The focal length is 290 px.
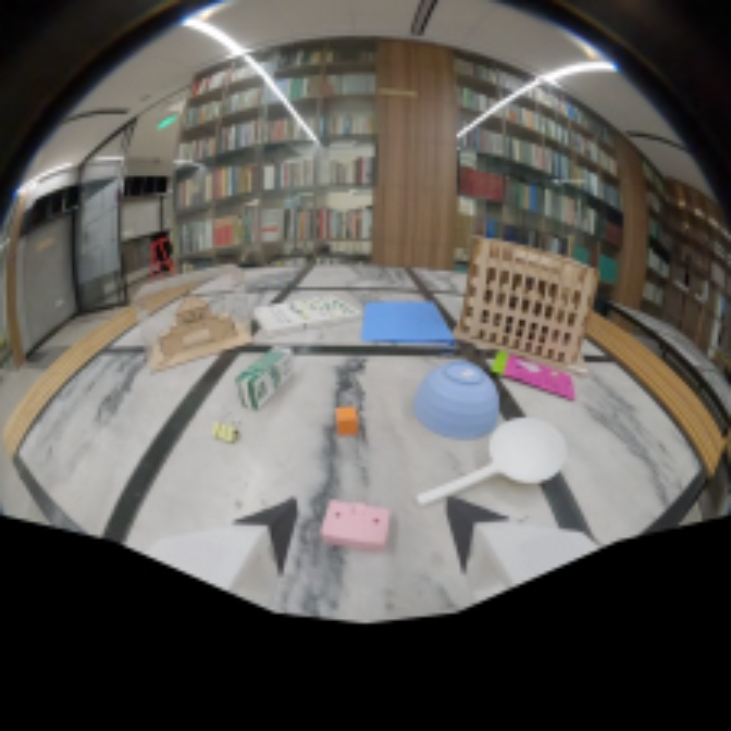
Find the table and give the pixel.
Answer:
(99, 442)

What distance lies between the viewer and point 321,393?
497 mm

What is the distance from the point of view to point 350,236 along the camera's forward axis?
219.3cm

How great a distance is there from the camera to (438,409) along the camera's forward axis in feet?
1.321

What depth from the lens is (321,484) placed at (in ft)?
1.061

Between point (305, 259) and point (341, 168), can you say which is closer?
point (341, 168)

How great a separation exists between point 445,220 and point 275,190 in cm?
145.9

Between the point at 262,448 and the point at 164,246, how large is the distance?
5.829 metres

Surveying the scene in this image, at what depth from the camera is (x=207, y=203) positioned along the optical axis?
2004 mm

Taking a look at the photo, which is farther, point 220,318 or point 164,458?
point 220,318

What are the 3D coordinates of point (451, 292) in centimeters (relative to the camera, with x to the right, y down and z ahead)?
(37.7, -33.0, 117.8)

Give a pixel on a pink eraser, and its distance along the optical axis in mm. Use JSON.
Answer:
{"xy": [354, 523], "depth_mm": 256}

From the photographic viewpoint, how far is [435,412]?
406 mm

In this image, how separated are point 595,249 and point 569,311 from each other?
8.960 feet

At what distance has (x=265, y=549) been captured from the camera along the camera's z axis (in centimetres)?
8.4

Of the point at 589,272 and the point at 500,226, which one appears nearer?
the point at 589,272

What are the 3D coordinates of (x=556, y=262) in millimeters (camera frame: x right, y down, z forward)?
(448, -246, 525)

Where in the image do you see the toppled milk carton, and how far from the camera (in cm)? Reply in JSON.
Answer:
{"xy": [262, 376], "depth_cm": 44.8}

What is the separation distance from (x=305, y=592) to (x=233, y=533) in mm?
192

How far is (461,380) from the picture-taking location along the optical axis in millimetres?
406
